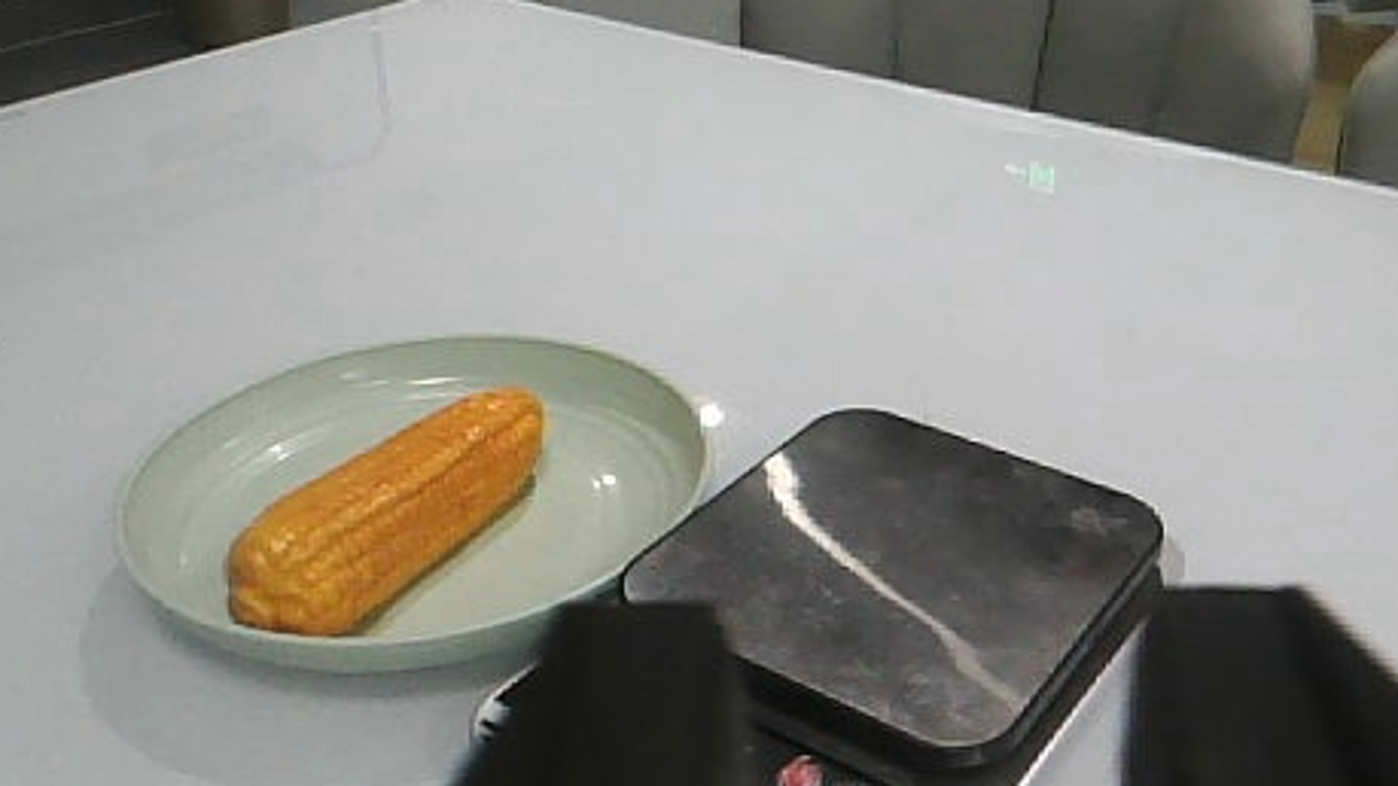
Q: With the scale located at (924,592) as reference, answer right or left: where is the corn in the image?
A: left
Q: Does the width of the corn exceed 0.02 m? Answer yes or no.
A: Yes
Q: Which side is the plate located at (625,455) on compared to the scale located at (924,592) in the image, right or left?
A: left
Q: Moving the scale located at (924,592) toward the plate located at (625,455): up or down, as seen in the picture?
A: up
